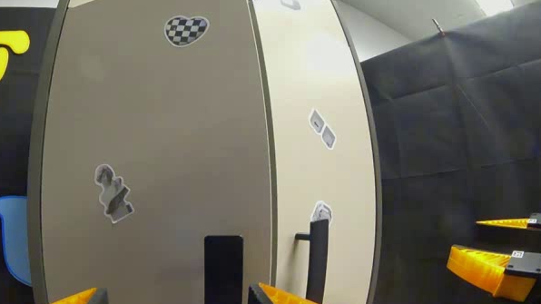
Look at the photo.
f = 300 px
Q: Judging by depth only, is the spot at <379, 109> nearer to the viewer than the spot at <13, 89>?
A: no
Q: Which of the two, the spot at <371, 49> or the spot at <357, 227>, is further from the camera?
A: spot at <371, 49>
Q: Report the depth value at the spot at <384, 156>. [feet] Just the number.
A: 5.1
Q: I want the one farther from the camera, the spot at <388, 125> or the spot at <22, 299>.
A: spot at <388, 125>
Q: How far is it from the spot at <22, 299> over to the spot at <384, 156>? [feet] Just the number.
A: 5.7
Q: Any idea how far the spot at <371, 49> is from the spot at <13, 89>? [feet] Just the number.
A: 7.9
